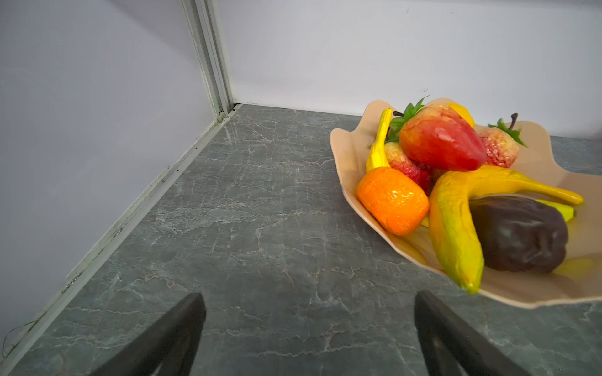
the peach scalloped bowl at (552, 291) forward distance from tips along the tool axis: 3.1 centimetres
required lateral move for the peach scalloped bowl: right
